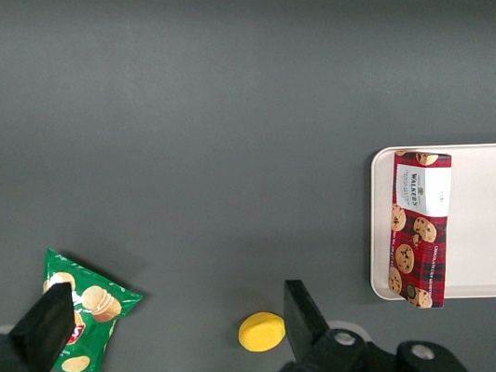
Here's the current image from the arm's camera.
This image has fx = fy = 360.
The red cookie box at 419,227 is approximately 8.8 cm in width.
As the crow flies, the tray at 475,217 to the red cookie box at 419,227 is 14.6 cm.
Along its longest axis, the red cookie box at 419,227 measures 23.6 cm.
